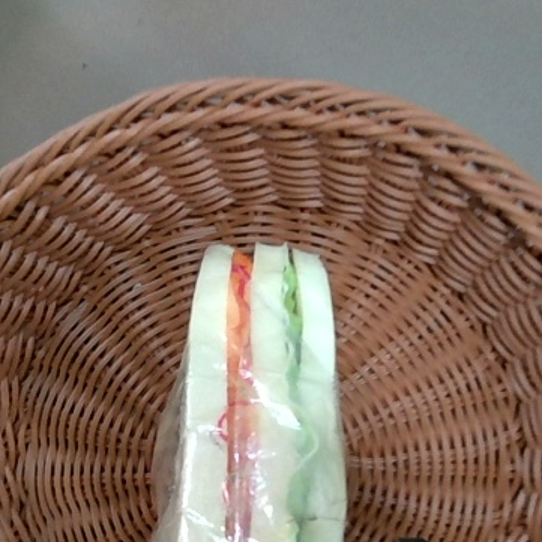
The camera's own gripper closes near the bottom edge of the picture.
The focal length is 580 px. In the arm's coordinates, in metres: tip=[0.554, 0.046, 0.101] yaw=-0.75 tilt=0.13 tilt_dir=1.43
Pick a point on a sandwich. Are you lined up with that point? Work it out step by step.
Sandwich: pixel (252, 418)
Where the gripper would land: (221, 522)
Offset right in the image ≈ 0.008 m
Offset up in the image ≈ 0.027 m
Image right, in the arm's axes = (cos(yaw), sin(yaw)) = (cos(-0.75), sin(-0.75)) = (0.732, -0.682)
Image up, in the arm's axes = (-sin(yaw), cos(yaw)) = (0.682, 0.732)
Move = offset right × image right + offset up × image up = 0.008 × (0.732, -0.682) + 0.027 × (0.682, 0.732) = (0.024, 0.014) m
Goal = tip + move = (0.554, 0.046) + (0.024, 0.014) = (0.578, 0.060) m
Distance to move = √(0.024² + 0.014²) = 0.028 m
Lined up (within 0.02 m)? 0.028 ≥ 0.02, so no
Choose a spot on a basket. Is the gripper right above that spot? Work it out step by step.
Basket: pixel (5, 344)
Where the gripper would land: (221, 522)
Offset right in the image ≈ -0.105 m
Offset up in the image ≈ 0.045 m
Image right, in the arm's axes = (cos(yaw), sin(yaw)) = (cos(-0.75), sin(-0.75)) = (0.732, -0.682)
Image up, in the arm's axes = (-sin(yaw), cos(yaw)) = (0.682, 0.732)
Move = offset right × image right + offset up × image up = -0.105 × (0.732, -0.682) + 0.045 × (0.682, 0.732) = (-0.046, 0.105) m
Goal = tip + move = (0.554, 0.046) + (-0.046, 0.105) = (0.508, 0.151) m
Distance to move = √((-0.046)² + 0.105²) = 0.115 m
Lined up (within 0.02 m)? 0.115 ≥ 0.02, so no
